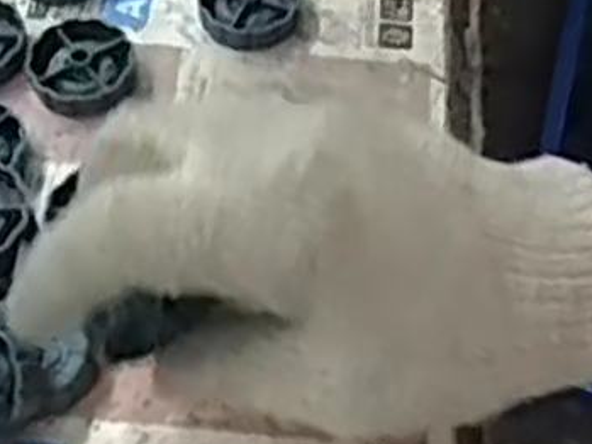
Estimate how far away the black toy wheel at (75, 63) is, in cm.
44.9
